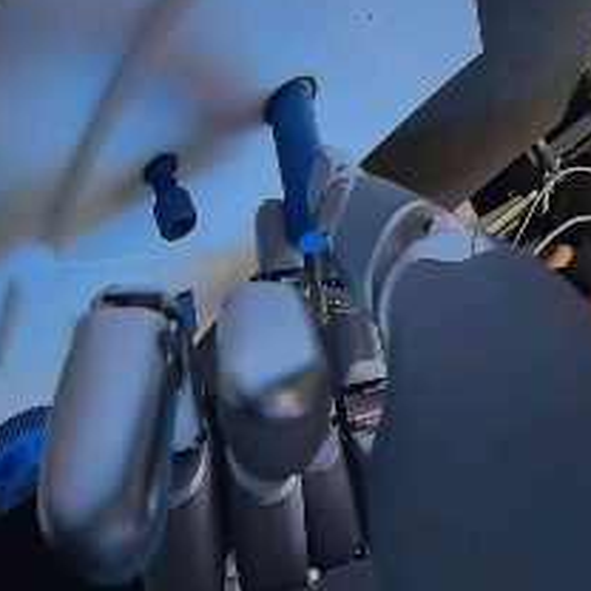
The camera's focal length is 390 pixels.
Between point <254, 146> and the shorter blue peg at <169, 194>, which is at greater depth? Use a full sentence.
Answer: Checking point <254, 146> against the shorter blue peg at <169, 194>, the farther from the camera turns out to be point <254, 146>.
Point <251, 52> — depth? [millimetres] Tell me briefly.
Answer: The distance from the camera to point <251, 52> is 114 mm.
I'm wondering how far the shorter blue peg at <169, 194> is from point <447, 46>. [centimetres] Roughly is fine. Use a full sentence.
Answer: The segment joining point <447, 46> and the shorter blue peg at <169, 194> has a length of 15 cm.
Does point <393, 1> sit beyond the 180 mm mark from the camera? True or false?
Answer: false
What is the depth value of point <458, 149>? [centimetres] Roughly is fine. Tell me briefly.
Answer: The z-distance from the camera to point <458, 149> is 34 cm.
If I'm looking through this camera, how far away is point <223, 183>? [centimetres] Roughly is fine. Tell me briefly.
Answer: From the lens, point <223, 183> is about 16 cm away.
